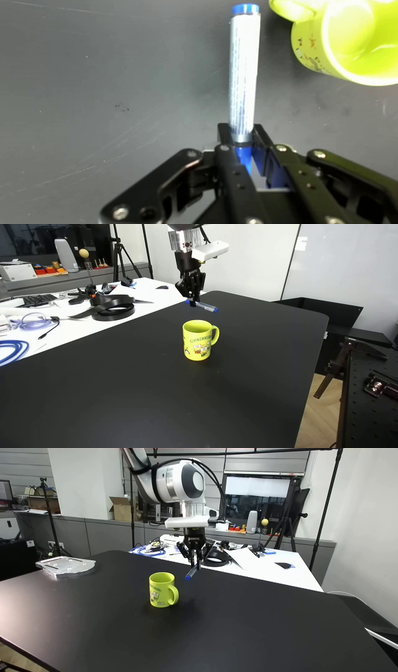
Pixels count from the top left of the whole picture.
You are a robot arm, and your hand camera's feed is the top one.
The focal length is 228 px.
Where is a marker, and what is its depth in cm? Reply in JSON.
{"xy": [244, 74], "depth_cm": 14.9}
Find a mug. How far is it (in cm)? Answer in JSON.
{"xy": [312, 47], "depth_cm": 18.7}
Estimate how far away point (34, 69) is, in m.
0.305
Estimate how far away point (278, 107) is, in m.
0.278
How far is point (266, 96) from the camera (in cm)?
27.6
